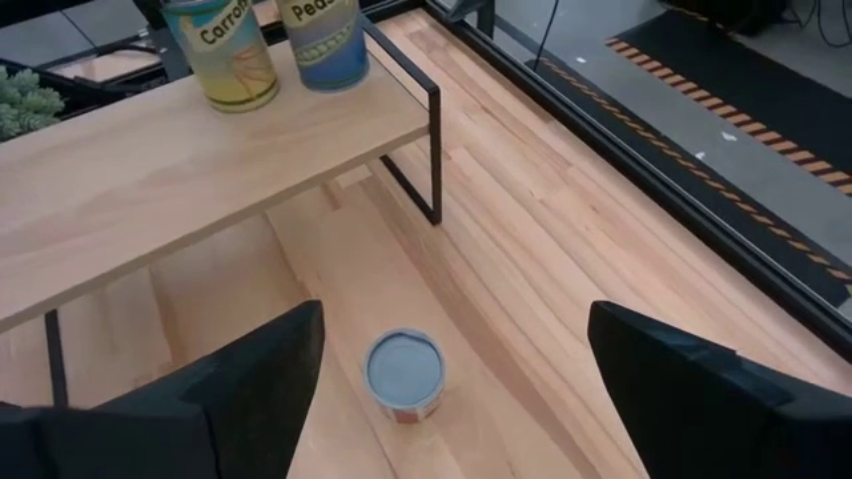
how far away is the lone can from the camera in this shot 14 in
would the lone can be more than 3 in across No
